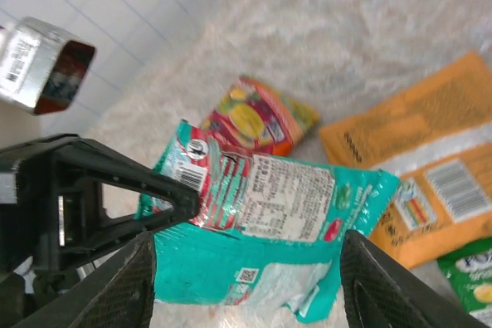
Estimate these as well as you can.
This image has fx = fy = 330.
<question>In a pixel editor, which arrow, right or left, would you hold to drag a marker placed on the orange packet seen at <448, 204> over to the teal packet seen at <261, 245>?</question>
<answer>left</answer>
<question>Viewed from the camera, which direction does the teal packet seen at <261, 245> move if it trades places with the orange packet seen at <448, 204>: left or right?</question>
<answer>right</answer>
